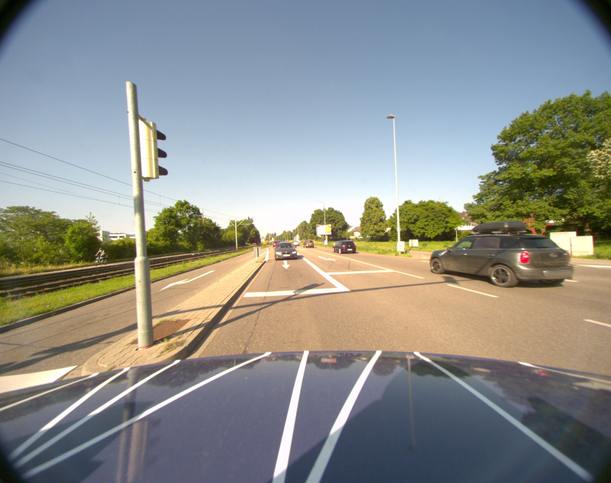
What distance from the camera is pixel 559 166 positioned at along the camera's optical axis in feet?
91.2

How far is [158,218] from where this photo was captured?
39.0 metres

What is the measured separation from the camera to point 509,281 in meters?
6.09

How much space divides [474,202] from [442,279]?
43246mm

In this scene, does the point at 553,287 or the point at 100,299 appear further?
the point at 100,299

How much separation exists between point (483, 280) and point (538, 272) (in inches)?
64.2

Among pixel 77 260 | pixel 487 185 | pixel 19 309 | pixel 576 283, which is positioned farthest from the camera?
pixel 487 185

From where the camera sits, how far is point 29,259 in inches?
790

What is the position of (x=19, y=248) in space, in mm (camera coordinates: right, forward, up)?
(-26862, 20040, -441)

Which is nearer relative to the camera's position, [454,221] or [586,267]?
[586,267]

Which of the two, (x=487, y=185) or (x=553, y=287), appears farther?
(x=487, y=185)

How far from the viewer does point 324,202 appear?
154 feet

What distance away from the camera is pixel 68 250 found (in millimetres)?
23114

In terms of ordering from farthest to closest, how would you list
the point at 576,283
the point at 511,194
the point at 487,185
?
1. the point at 487,185
2. the point at 511,194
3. the point at 576,283

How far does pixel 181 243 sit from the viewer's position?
149 feet

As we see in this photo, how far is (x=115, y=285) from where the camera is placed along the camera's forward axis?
9.11 m

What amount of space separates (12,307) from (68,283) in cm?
723

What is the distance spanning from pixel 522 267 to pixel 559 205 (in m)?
41.9

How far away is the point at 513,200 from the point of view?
37.2 m

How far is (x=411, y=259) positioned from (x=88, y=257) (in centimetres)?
3386

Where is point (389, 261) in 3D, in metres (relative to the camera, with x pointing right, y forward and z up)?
(5.81, 15.04, -1.20)

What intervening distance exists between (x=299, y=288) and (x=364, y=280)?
2669 millimetres

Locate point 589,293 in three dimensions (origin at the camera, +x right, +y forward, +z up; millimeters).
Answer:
(6205, 4701, -1091)
